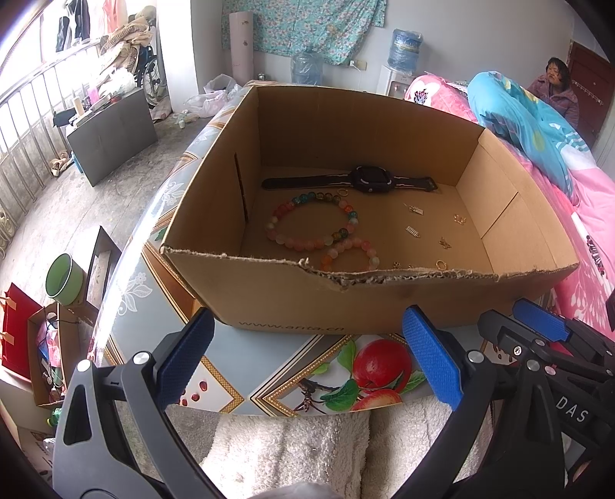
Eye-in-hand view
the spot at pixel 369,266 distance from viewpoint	22.0 cm.
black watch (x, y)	368,179
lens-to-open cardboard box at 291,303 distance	12.0 cm.
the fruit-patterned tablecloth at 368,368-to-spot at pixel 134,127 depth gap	84.7 cm.
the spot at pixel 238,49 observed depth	135.0 cm.
